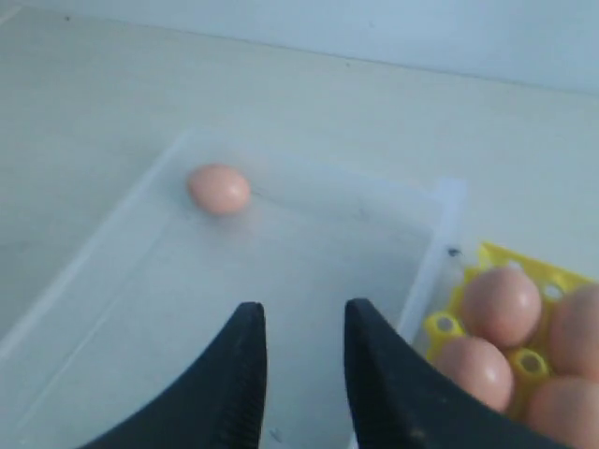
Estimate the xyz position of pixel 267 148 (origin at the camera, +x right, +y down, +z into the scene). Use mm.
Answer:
(-31, -59, 467)

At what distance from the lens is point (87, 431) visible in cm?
32.7

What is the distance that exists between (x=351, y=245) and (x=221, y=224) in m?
0.119

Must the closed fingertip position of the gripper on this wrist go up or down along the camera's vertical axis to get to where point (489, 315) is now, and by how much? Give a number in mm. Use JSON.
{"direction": "down", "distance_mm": 25}

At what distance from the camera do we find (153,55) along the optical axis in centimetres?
59.7

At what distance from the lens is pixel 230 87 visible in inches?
21.22

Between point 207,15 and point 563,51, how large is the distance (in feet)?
1.379

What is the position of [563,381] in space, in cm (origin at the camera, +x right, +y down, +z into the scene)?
(13.2, 8.7, 23.1)

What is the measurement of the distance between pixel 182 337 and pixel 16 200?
25.0cm

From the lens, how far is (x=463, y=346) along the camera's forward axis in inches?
9.77

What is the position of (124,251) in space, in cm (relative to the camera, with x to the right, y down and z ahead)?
(-15.5, 4.0, 41.4)

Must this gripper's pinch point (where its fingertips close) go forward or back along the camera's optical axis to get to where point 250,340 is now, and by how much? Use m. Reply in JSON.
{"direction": "back", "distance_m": 0.025}

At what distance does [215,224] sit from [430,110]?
0.245 m

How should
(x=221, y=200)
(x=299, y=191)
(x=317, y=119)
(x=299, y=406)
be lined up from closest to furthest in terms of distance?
(x=299, y=406), (x=221, y=200), (x=299, y=191), (x=317, y=119)

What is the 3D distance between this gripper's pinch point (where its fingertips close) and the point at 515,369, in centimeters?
17.9

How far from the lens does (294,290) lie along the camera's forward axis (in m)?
0.365

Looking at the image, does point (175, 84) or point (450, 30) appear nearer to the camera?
point (450, 30)

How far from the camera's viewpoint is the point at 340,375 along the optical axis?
0.321 metres

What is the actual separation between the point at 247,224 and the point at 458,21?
286 mm

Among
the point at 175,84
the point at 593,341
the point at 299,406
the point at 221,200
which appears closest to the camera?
the point at 593,341

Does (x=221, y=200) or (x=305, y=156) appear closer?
(x=221, y=200)

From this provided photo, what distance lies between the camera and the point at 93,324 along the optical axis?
1.233ft

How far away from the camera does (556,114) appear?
44.4 cm

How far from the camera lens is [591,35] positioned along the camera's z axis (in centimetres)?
40.8

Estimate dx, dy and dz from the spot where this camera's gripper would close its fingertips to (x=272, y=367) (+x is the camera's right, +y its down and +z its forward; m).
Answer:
(-0.020, 0.081, 0.209)

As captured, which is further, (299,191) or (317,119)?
(317,119)

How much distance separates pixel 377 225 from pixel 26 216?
339 mm
